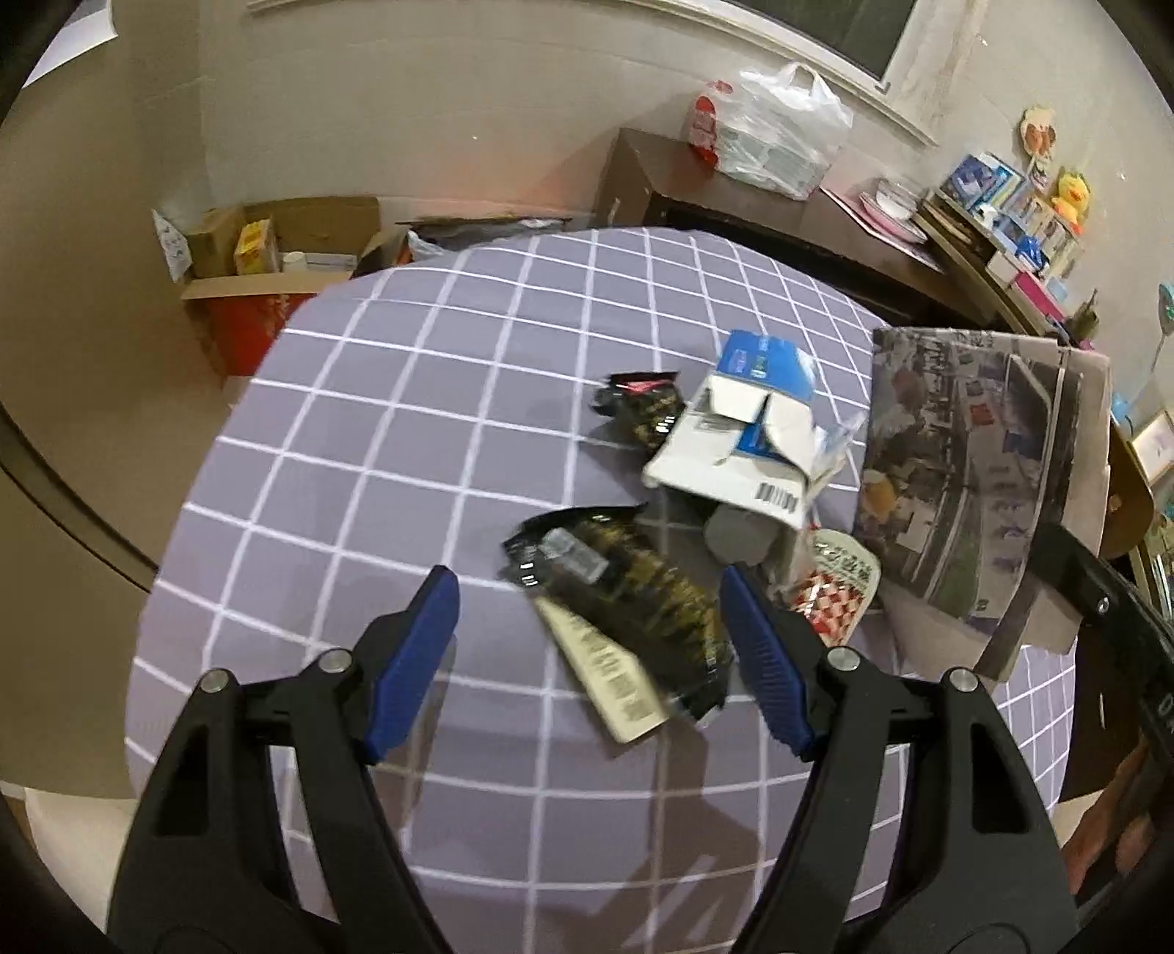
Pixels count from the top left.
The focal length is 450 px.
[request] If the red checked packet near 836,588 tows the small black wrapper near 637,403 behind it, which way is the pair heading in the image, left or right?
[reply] right
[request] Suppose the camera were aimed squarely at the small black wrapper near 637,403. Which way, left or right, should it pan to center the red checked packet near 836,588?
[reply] right
